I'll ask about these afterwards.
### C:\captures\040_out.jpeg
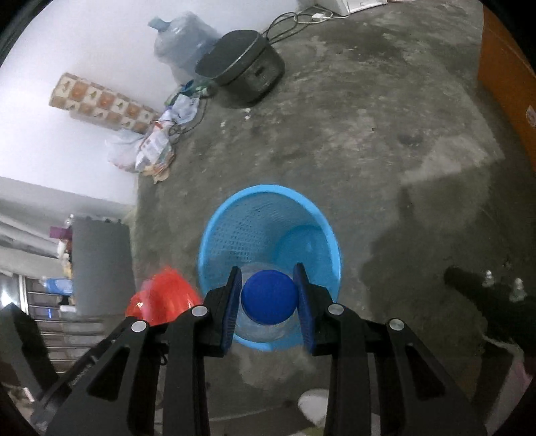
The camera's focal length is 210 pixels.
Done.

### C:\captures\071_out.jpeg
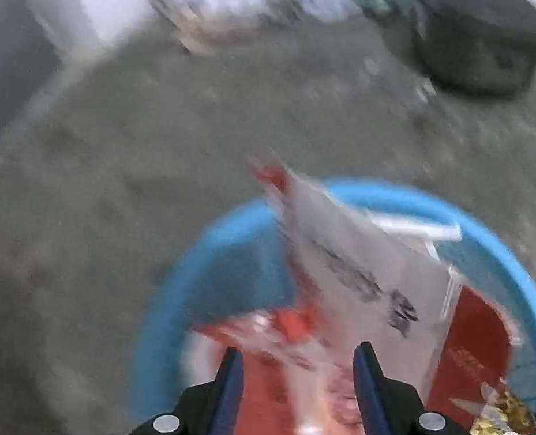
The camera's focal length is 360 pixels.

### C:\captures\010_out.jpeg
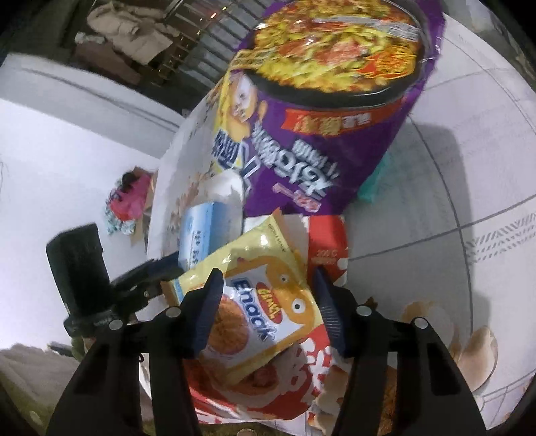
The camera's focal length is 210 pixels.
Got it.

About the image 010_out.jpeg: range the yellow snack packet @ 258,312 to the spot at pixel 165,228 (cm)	33
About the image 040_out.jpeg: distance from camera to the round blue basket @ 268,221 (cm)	41
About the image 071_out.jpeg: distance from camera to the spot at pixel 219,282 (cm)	22
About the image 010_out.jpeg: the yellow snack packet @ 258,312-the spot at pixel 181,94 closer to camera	yellow snack packet @ 258,312
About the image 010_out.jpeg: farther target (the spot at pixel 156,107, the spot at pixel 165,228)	spot at pixel 156,107
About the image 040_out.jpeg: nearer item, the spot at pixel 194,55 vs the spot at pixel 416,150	spot at pixel 416,150
